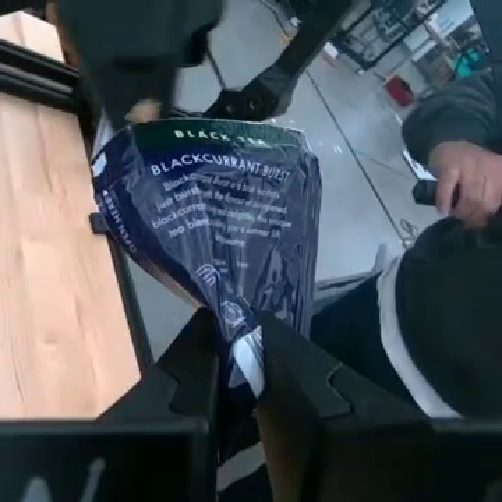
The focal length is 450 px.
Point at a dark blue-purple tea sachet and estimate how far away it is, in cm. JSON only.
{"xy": [208, 183], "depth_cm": 11.2}
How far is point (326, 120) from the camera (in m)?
3.85
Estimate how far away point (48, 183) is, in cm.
50.8
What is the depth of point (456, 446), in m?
0.03
